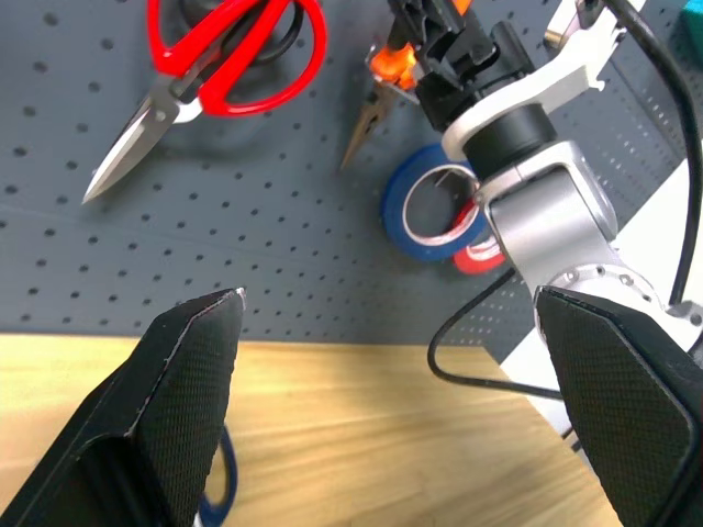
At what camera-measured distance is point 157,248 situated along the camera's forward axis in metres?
0.31

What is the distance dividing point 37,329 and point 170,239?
11.7 cm

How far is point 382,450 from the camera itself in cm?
40.0

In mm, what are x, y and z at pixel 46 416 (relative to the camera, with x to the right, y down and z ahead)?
(-193, 96, 274)

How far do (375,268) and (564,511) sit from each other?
0.34 metres

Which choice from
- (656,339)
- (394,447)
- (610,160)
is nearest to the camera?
(656,339)

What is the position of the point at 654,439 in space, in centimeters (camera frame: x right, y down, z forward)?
(4.6, 2.6, 6.4)

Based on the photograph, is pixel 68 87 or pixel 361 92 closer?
pixel 68 87

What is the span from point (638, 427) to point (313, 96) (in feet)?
0.89

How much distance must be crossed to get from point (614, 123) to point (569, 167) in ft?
1.14

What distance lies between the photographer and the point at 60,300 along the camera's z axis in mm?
308

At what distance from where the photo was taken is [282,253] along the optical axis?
14.51 inches

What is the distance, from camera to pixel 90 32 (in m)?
0.22

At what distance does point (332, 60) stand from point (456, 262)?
0.26 m

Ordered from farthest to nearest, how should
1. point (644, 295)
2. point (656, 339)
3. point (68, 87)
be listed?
point (68, 87) > point (644, 295) > point (656, 339)

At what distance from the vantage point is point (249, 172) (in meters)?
0.31

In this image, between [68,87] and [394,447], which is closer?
[68,87]

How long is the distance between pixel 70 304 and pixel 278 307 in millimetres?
168

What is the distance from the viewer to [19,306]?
0.30 meters

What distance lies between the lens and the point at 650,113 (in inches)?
19.34

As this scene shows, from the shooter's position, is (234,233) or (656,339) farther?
(234,233)

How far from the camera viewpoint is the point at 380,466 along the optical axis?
38.4 cm

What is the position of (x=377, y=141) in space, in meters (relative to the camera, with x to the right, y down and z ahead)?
(0.022, -0.098, 0.334)
